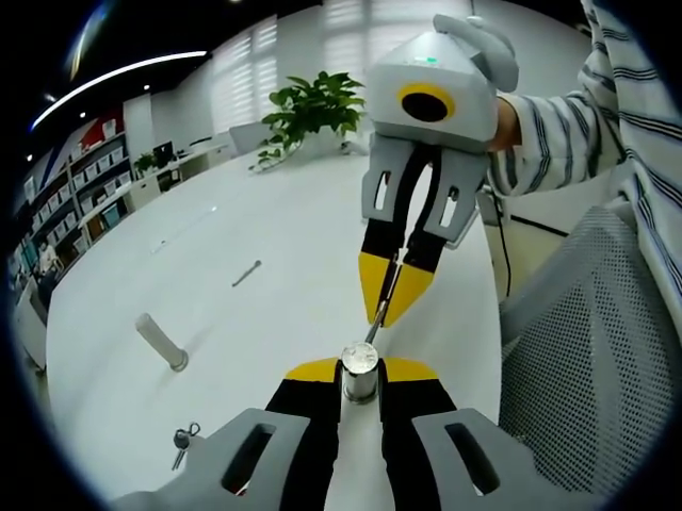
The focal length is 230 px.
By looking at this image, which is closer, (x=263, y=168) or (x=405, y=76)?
(x=405, y=76)

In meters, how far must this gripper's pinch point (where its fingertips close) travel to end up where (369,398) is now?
0.05

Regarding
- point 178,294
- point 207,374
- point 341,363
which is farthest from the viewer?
point 178,294

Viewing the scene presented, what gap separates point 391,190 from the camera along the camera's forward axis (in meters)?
0.14

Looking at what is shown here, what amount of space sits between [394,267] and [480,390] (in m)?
0.13

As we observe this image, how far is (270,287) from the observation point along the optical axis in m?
0.25

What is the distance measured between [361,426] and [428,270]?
0.394 ft

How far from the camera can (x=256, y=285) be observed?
0.25m

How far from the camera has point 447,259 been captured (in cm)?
28.4

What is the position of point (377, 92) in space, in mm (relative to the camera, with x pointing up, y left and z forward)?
(84, -11, 88)

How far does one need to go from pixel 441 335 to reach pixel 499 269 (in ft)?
5.14

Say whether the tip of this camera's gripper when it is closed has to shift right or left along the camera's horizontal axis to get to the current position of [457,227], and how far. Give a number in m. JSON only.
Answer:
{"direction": "right", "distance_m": 0.057}

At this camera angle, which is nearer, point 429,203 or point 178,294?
point 429,203

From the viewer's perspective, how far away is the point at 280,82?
211.3 centimetres

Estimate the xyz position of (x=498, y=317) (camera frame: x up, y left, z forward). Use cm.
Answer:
(-6.0, -15.2, 20.2)

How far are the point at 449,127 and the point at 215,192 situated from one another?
681 mm

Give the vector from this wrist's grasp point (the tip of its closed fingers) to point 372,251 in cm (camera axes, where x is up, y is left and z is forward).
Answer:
(6.5, -0.7, 2.7)

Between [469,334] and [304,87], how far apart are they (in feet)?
3.02

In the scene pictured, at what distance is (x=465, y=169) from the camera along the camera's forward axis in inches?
4.75

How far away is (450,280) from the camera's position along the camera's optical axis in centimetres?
25.1

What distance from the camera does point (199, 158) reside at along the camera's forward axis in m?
2.33

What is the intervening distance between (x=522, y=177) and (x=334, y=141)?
0.79 metres

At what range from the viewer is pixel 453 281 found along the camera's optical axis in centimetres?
25.0

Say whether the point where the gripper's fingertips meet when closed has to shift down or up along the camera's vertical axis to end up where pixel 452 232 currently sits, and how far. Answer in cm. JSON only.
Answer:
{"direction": "up", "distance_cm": 7.6}

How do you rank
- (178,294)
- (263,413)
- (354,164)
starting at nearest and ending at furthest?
(263,413), (178,294), (354,164)

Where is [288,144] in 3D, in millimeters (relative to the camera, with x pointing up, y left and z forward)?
(408, 236, 688)

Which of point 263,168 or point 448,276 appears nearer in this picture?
point 448,276
